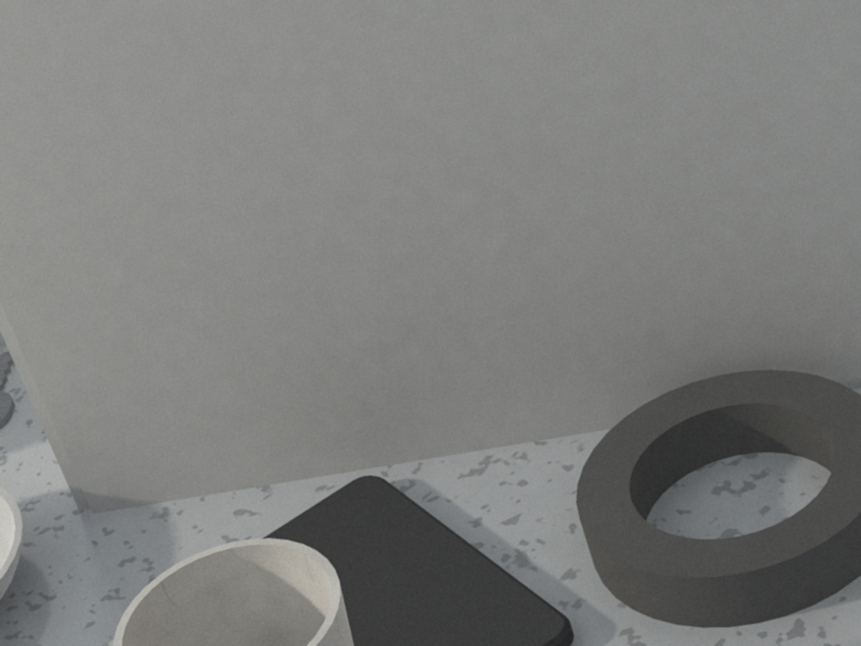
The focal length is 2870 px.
1. Please tell me the depth of the phone @ (418,575) as seen from the camera. (Unit: mm) A rough figure will do. Just the number.
1067
2. Please tell me the depth of pixel (506,356) as seen from the camera. (Unit: mm) A rough figure will do. Just the number.
1104
3. Please tell me the depth of pixel (839,503) as seen from the camera. (Unit: mm) A rough figure will do. Just the number.
1011
4. Please tell me the depth of pixel (575,152) as seen from the camera. (Unit: mm) A rough figure will do. Just the number.
1047
